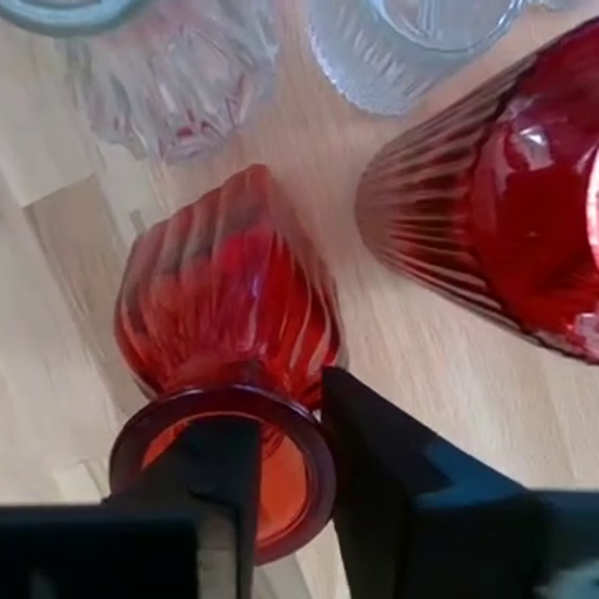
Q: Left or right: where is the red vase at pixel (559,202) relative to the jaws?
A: right
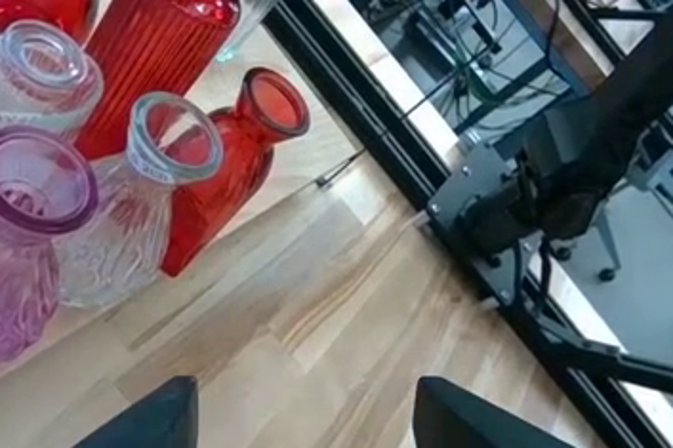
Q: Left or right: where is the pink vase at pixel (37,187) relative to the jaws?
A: left
